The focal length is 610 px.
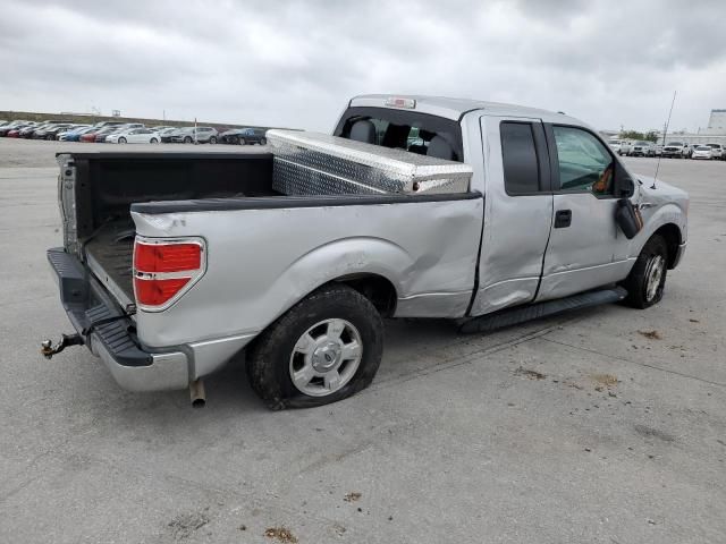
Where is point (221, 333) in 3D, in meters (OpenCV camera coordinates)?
(-0.69, 0.30, 2.97)

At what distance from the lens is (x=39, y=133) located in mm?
48125

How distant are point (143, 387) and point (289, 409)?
88 centimetres

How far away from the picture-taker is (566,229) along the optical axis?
178 inches

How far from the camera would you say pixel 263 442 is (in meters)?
3.13

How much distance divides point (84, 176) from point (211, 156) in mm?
987

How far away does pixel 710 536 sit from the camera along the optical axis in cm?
258

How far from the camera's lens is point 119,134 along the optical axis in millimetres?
42688

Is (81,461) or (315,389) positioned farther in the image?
(315,389)

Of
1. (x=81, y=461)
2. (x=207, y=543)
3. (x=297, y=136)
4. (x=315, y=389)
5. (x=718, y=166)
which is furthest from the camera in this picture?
(x=718, y=166)

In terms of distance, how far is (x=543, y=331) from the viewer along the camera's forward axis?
16.4ft

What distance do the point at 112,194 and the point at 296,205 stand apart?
78.3 inches

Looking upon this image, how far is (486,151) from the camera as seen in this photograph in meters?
3.97

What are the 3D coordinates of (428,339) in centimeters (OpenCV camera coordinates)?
(50, 52, 469)

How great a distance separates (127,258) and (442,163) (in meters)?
2.05

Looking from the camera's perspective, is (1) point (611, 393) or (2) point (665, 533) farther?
(1) point (611, 393)

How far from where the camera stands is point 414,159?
392cm

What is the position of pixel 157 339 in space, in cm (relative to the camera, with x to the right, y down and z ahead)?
(-96, 31, 282)

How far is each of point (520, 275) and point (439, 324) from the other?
3.01 ft

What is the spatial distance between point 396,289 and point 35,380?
2277mm

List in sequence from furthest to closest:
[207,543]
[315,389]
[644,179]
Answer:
[644,179] → [315,389] → [207,543]

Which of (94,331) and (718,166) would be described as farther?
(718,166)

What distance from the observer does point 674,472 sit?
9.98ft
